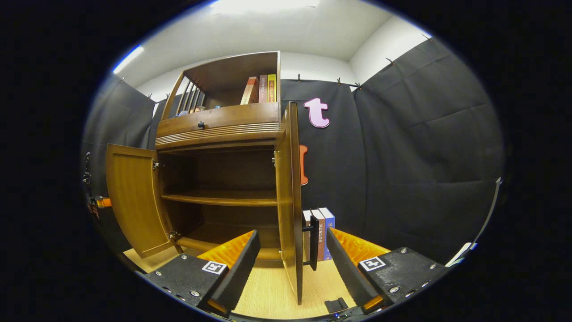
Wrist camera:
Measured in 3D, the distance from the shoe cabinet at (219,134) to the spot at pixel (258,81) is 0.451m.
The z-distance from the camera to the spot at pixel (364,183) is 0.977m.
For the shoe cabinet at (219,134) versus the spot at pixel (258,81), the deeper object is the spot at pixel (258,81).
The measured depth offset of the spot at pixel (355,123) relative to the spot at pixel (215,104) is 0.158m.
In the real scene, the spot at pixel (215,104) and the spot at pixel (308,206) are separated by 1.075m, point to point.
